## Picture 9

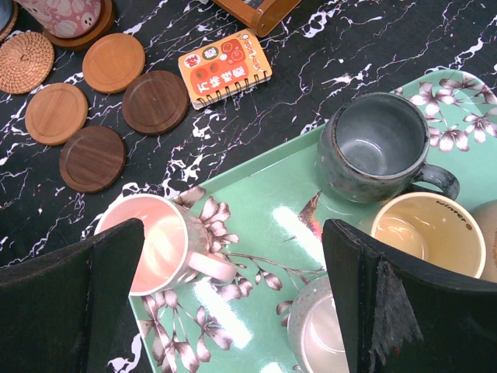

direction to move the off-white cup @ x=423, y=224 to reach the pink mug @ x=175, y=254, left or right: left
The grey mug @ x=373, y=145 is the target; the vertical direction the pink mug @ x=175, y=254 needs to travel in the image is up.
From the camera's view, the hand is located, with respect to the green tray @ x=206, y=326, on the right.
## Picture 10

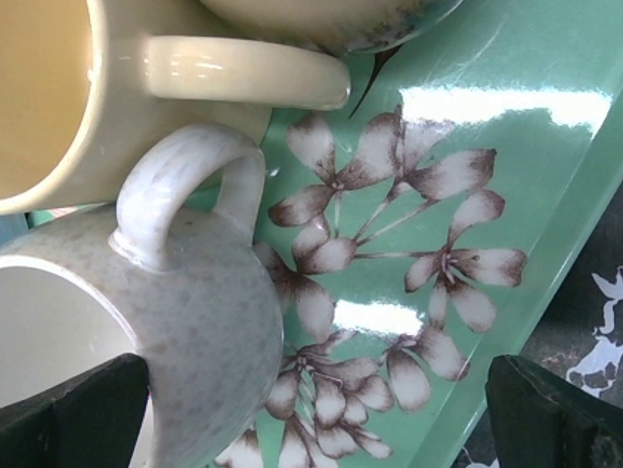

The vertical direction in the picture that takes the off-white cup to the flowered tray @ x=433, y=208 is down.
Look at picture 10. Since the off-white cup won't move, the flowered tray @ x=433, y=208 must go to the left in the image to meet it.
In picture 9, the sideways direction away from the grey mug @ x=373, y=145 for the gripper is left.
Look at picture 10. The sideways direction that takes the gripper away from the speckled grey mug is right.
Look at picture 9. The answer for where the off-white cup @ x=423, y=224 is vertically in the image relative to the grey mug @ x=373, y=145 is down.
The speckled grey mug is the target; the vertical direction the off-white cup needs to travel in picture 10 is down.
